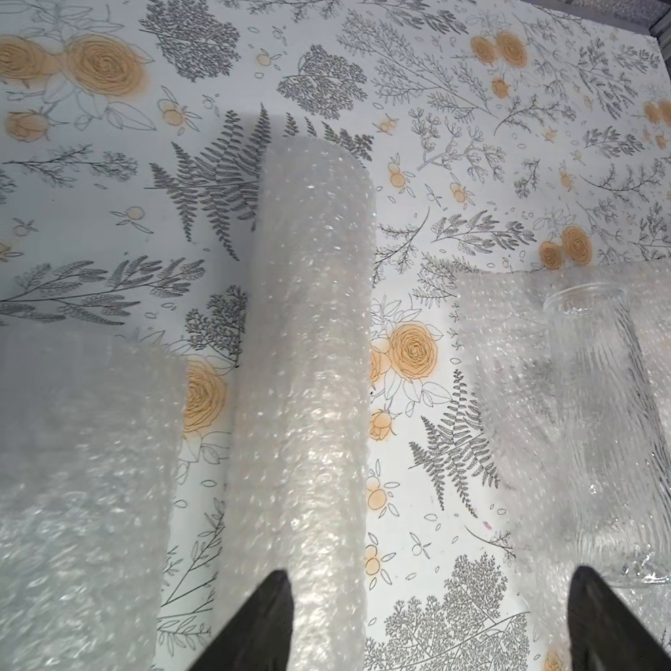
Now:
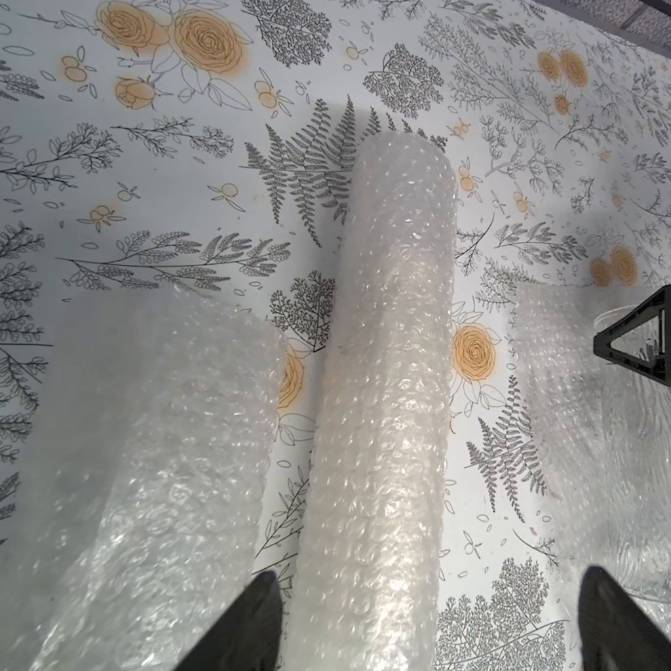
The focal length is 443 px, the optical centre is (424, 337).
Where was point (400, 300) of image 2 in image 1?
[303, 308]
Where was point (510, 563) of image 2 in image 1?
[463, 560]
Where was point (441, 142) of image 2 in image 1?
[366, 140]
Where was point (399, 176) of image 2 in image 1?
[299, 182]
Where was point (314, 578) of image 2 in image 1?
[227, 598]
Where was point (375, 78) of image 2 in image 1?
[291, 82]
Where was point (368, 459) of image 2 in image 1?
[274, 473]
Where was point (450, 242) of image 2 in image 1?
[363, 243]
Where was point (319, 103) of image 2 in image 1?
[229, 114]
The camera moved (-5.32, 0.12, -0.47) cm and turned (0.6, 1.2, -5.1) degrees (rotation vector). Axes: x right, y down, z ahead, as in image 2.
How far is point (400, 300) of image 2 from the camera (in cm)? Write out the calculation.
In image 1: (303, 308)
Lens distortion: small
With the camera's turn undone = (303, 308) rotated by (-0.6, -1.2, 5.1) degrees = (296, 301)
Disparity in x = 296 - 400 = -104 px
Pixels from centre = 296 - 424 = -128 px
Depth = (focal length * move right - pixels from centre * move ahead) / disparity = (443 * (-5.32) - (-128) * (-0.47)) / (-104) = (-2356.76 - 60.16) / (-104) = -2416.92 / (-104) = 23.2 cm
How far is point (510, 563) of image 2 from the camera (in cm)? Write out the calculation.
In image 1: (463, 560)
Lens distortion: small, but non-square pixels can throw off triangulation
Estimated depth ~ 30.8 cm
